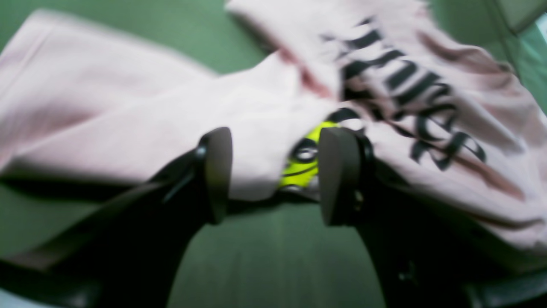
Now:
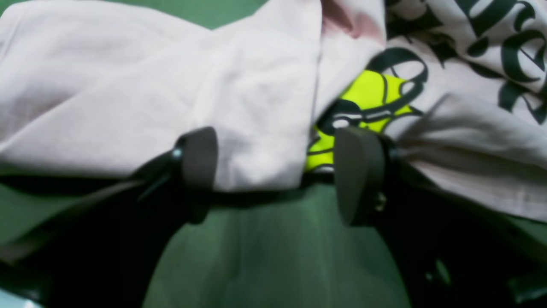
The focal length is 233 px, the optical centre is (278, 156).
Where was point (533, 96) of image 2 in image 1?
[438, 151]
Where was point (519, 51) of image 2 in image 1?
[428, 119]
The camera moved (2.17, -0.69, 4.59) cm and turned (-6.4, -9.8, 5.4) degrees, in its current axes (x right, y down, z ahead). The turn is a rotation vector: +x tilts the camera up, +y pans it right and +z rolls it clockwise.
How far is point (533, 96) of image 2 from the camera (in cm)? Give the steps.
In image 1: (438, 151)
Lens distortion: too large to triangulate
Depth ≈ 17.0 cm
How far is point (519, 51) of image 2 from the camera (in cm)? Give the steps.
In image 1: (428, 119)
Lens distortion: too large to triangulate
Depth ≈ 16.9 cm
